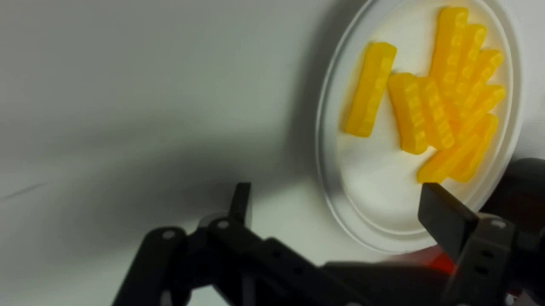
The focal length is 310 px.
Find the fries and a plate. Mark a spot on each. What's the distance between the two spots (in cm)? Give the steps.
Fries: at (411, 114), depth: about 18.7 cm
Plate: at (370, 183), depth: about 20.7 cm
Difference in the image plane: about 4.7 cm
Depth difference = 20.7 - 18.7 = 2.0 cm
Distance = sqrt(difference in the image plane^2 + depth difference^2) = sqrt(4.7^2 + 2.0^2) = 5.1 cm
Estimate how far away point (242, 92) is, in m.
0.153
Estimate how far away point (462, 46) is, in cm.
19.9
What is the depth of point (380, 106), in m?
0.192
